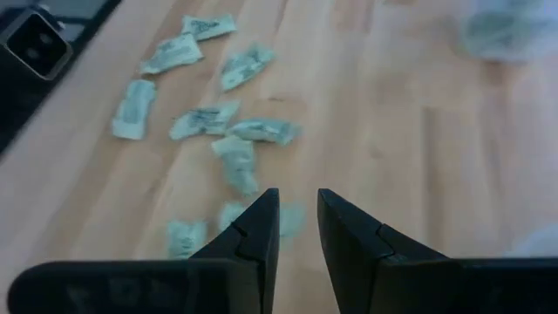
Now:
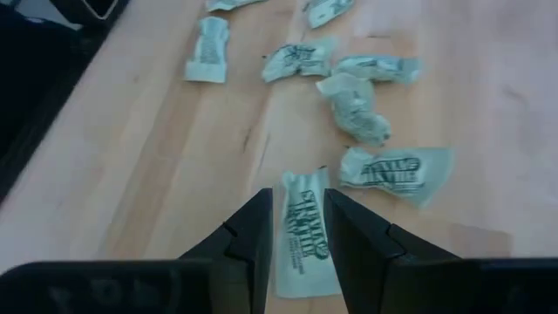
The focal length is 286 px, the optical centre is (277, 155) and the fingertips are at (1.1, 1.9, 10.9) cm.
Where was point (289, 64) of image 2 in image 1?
[193, 126]
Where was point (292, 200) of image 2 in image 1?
[174, 244]
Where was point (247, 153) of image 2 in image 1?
[152, 201]
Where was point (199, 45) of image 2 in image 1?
[122, 107]
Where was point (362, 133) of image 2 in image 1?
[240, 188]
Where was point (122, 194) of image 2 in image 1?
[43, 233]
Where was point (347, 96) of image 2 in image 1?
[234, 155]
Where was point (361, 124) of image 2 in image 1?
[240, 180]
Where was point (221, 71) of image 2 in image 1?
[138, 129]
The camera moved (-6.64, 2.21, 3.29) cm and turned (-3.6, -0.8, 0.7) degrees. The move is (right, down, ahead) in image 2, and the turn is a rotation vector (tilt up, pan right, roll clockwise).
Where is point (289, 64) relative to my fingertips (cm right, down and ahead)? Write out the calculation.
In image 1: (193, 126)
Lens distortion: small
With the camera's turn undone = (193, 126) rotated by (3.6, 0.8, -0.7) degrees = (196, 109)
Shift in x = 196 - 289 = -93 px
Pixels from centre = 196 - 277 = -81 px
Depth = (focal length * move right - pixels from centre * move ahead) / shift = (286 * (-6.64) - (-81) * 3.29) / (-93) = (-1899.04 - (-266.49)) / (-93) = -1632.55 / (-93) = 17.6 cm
Right of the camera = (x - centre x) * depth / focal length = (289 - 277) * 17.6 / 286 = 0.7 cm
Down from the camera = (y - centre y) * depth / focal length = (64 - 155) * 17.6 / 286 = -5.6 cm
Offset = (right, down, depth) - fingertips = (0.7, -5.6, 17.6) - (1.1, 1.9, 10.9) = (-0.4, -7.5, 6.7) cm
Between the fingers? no
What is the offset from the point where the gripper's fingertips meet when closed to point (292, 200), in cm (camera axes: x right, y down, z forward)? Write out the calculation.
In image 1: (174, 244)
Lens distortion: small
With the camera's turn undone = (174, 244) rotated by (3.6, 0.8, -0.7) degrees = (181, 225)
Shift in x = 181 - 292 = -111 px
Pixels from centre = 181 - 277 = -96 px
Depth = (focal length * move right - pixels from centre * move ahead) / shift = (286 * (-6.64) - (-96) * 3.29) / (-111) = (-1899.04 - (-315.84)) / (-111) = -1583.2 / (-111) = 14.3 cm
Right of the camera = (x - centre x) * depth / focal length = (292 - 277) * 14.3 / 286 = 0.8 cm
Down from the camera = (y - centre y) * depth / focal length = (200 - 155) * 14.3 / 286 = 2.2 cm
Offset = (right, down, depth) - fingertips = (0.8, 2.2, 14.3) - (1.1, 1.9, 10.9) = (-0.3, 0.3, 3.4) cm
Between the fingers? no
